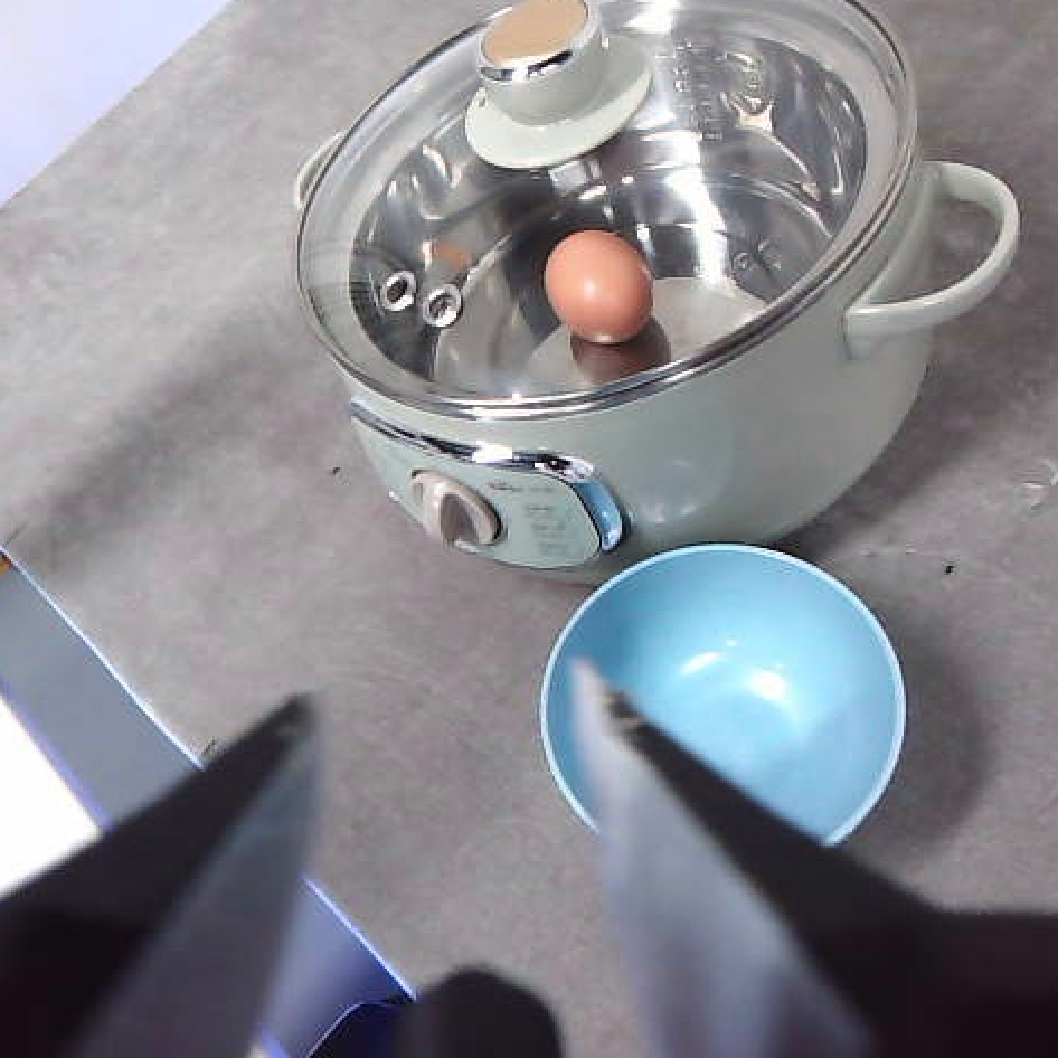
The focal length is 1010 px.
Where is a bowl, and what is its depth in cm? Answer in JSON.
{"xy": [737, 645], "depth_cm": 38.7}
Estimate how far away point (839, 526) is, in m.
0.419
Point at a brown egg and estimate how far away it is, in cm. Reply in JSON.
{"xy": [598, 274], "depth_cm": 42.4}
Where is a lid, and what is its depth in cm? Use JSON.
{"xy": [725, 128], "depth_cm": 43.4}
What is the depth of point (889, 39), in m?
0.362
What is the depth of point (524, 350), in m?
0.493
